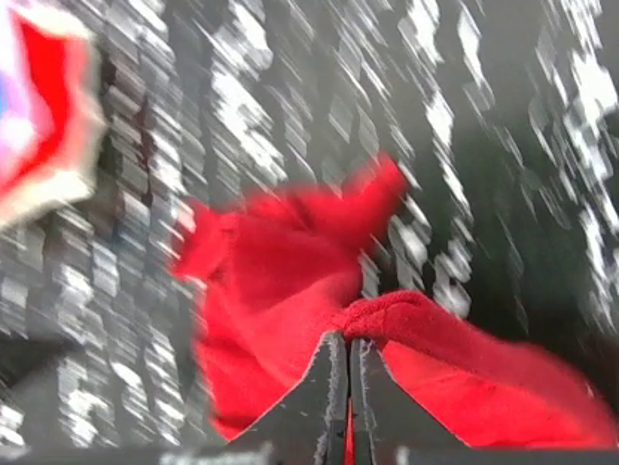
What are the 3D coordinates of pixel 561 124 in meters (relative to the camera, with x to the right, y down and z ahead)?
(0.200, -0.085, 0.452)

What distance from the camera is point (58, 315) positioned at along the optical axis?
74.5 cm

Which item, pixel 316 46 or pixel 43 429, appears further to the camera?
pixel 43 429

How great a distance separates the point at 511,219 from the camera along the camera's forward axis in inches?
18.16

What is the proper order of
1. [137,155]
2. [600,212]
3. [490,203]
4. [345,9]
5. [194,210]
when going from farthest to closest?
[137,155] → [194,210] → [345,9] → [490,203] → [600,212]

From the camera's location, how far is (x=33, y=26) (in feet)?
2.42

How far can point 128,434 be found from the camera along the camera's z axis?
25.66 inches

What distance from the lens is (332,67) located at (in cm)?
58.0

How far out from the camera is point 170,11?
719 mm

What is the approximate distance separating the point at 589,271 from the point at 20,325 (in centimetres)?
69.8

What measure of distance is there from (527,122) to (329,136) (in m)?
0.19

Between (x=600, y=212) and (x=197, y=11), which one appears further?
(x=197, y=11)

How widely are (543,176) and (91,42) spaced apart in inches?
23.50

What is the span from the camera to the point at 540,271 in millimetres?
442

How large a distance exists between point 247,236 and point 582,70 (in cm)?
30.6

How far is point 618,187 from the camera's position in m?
0.42

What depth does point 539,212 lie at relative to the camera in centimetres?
45.0

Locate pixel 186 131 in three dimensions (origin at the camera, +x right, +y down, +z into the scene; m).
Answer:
(-0.136, -0.111, 0.674)

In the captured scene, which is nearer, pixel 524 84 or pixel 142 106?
pixel 524 84

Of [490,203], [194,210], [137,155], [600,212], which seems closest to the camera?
[600,212]

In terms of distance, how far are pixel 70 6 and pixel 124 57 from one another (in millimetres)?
149

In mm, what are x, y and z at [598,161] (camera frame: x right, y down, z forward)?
(221, -54, 432)

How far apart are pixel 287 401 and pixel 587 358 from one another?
15.12 inches
